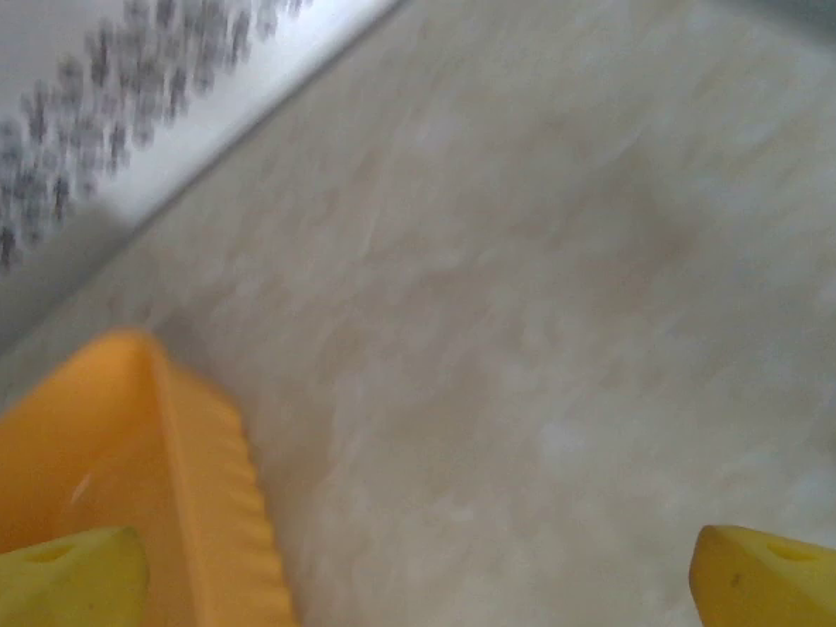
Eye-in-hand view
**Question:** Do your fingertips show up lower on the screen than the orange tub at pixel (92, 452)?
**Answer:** yes

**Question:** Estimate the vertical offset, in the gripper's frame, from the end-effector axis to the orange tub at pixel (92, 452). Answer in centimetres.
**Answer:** down by 12.0

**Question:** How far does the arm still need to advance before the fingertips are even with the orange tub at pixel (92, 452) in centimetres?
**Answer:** 18.9

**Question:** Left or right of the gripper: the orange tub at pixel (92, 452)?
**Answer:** left

